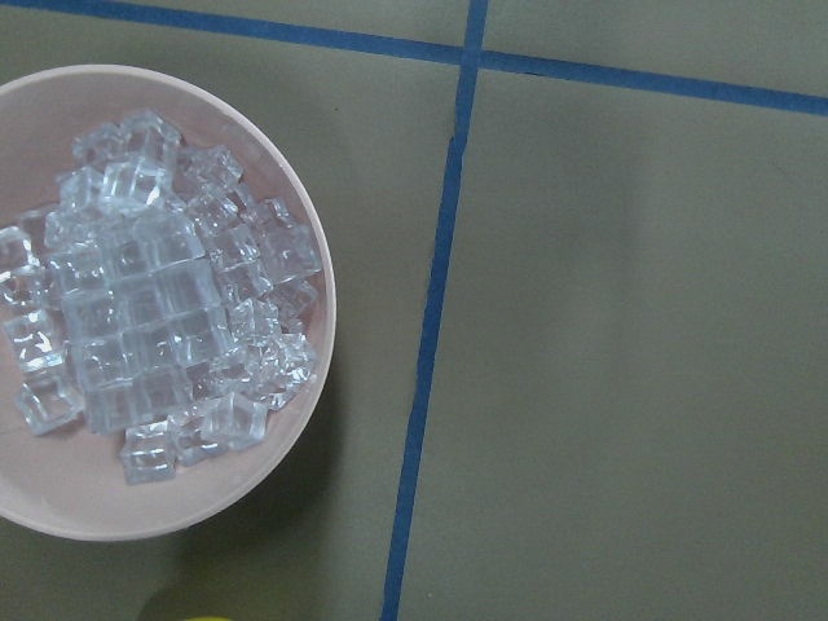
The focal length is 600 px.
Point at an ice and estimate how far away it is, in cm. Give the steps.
Position in the image: (148, 453)
Opposite edges: (141, 426), (152, 482)
Span in the image = sqrt((152 - 141)^2 + (482 - 426)^2) = 57 px
Real span: about 2.9 cm
Distance = focal length * real span / span in the image = 600 * 2.9 / 57 = 30.5 cm
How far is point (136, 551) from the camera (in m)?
0.353
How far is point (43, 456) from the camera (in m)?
0.298
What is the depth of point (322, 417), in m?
0.349
